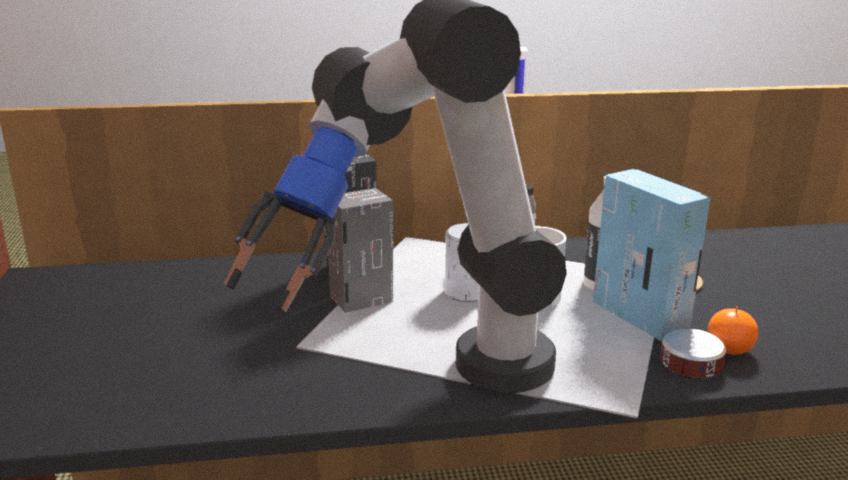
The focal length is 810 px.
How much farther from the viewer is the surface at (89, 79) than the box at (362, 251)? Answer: The additional distance from the camera to the surface at (89, 79), beyond the box at (362, 251), is 289.8 cm.
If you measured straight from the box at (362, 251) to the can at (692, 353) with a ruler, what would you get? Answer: From the box at (362, 251) to the can at (692, 353) it is 50.0 cm.
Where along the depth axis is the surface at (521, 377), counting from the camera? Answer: The picture puts the surface at (521, 377) at a depth of 105.1 cm.
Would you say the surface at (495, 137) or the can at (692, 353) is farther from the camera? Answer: Of the surface at (495, 137) and the can at (692, 353), the one sitting further away is the can at (692, 353).
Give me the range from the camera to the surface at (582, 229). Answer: From the viewpoint of this photo, the surface at (582, 229) is 173.0 cm away.
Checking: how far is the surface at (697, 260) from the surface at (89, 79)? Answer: The actual distance between the surface at (697, 260) and the surface at (89, 79) is close to 374.1 cm.
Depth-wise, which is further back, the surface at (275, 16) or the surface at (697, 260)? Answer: As for the surface at (275, 16) and the surface at (697, 260), the farther away is the surface at (275, 16).
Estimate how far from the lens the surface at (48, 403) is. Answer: The picture puts the surface at (48, 403) at a depth of 103.9 cm.
